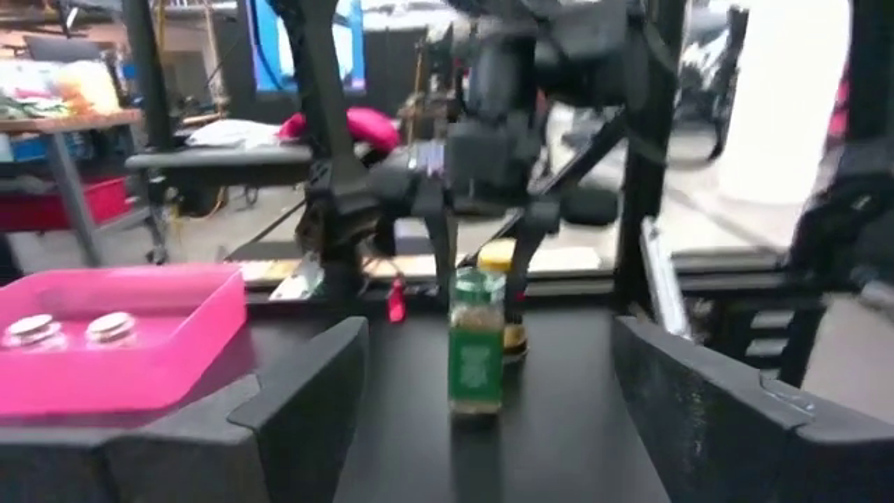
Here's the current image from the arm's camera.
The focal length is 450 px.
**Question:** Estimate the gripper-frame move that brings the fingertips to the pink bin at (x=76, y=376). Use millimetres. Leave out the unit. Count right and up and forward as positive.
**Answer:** -331, -172, 226

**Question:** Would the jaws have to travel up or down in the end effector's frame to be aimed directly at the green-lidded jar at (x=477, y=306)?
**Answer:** down

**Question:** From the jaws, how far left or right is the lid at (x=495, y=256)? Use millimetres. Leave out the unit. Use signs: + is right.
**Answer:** 28

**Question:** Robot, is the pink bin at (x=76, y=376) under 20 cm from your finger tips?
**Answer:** No

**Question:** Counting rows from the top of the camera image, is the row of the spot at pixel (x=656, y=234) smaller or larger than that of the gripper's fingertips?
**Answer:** Smaller

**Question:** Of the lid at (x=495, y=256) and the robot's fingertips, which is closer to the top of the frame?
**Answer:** The lid at (x=495, y=256)

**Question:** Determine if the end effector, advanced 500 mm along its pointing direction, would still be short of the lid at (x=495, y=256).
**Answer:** No

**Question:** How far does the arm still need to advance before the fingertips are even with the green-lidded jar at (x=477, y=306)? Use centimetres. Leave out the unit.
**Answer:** 20.2

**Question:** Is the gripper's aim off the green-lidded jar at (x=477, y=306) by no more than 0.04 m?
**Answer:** No

